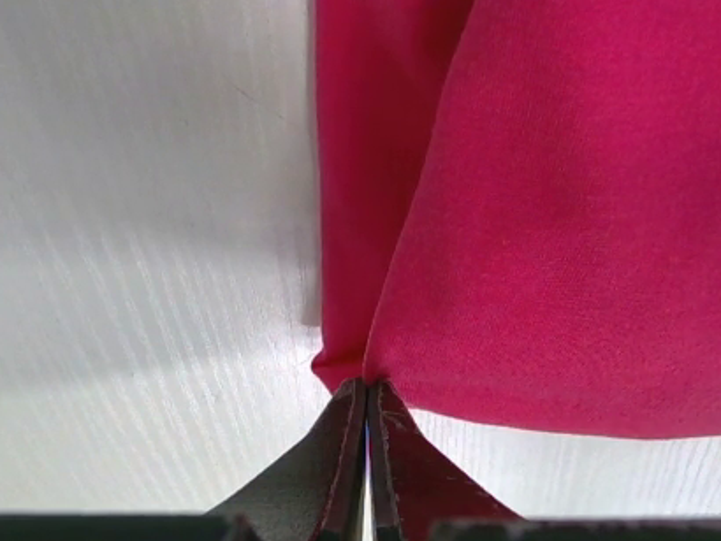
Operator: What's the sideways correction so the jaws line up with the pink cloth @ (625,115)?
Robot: Right: 44 mm
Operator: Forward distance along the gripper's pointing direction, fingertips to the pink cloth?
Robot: 18 mm
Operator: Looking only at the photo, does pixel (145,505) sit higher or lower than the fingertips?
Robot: Lower
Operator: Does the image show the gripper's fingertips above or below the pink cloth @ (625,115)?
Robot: Below
